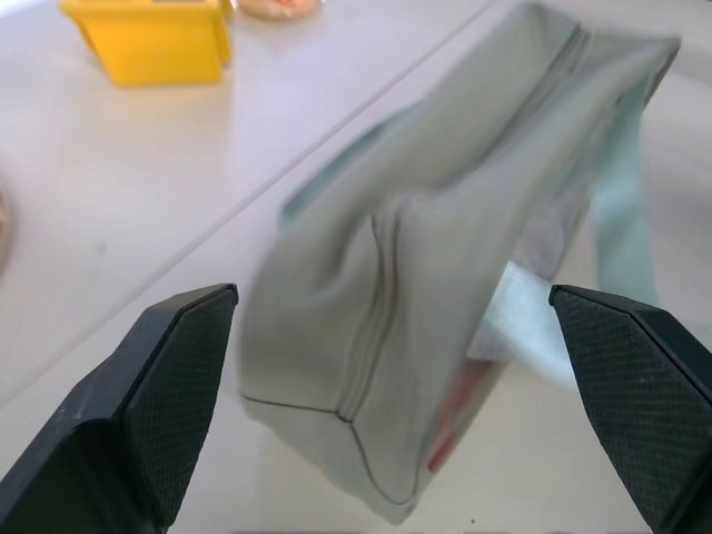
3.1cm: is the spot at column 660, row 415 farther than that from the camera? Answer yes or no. yes
